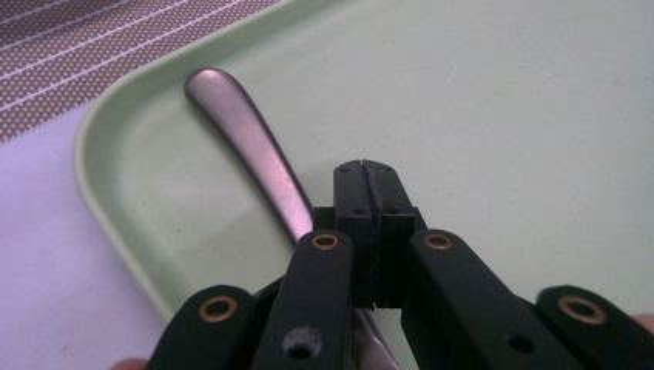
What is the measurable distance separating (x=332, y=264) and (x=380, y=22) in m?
0.127

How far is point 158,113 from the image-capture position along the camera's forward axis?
0.383 feet

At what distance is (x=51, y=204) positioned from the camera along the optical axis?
0.104m

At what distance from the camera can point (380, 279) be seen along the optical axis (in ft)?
0.265

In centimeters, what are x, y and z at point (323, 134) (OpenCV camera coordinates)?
(-0.1, -1.9, 12.4)

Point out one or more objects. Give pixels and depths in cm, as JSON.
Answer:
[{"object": "metal utensil", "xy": [246, 145], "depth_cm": 11.5}]

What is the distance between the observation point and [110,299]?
96 millimetres

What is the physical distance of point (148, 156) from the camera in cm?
11.0

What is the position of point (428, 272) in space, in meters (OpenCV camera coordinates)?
(0.019, 0.017, 0.064)

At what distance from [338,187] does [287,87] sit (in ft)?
0.195

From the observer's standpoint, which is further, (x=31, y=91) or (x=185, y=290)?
(x=31, y=91)

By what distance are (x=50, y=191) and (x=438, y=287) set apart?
0.118 m

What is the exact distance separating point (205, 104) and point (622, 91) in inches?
7.38

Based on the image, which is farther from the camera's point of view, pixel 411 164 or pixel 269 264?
pixel 411 164

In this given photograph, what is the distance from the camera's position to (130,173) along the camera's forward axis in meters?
0.105

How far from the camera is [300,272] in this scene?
63 millimetres

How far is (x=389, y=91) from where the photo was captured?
137 mm

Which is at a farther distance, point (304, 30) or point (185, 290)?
point (304, 30)
